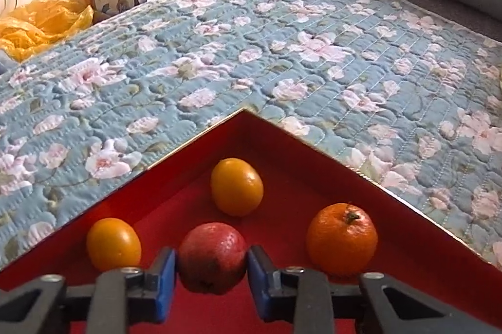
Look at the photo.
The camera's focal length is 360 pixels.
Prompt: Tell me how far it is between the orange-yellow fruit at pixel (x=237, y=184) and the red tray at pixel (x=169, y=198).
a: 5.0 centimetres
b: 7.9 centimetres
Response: a

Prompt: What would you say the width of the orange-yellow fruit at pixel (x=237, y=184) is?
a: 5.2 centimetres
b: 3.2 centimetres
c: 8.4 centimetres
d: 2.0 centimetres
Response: b

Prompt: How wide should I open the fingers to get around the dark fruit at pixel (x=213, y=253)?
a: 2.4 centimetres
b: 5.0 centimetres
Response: a

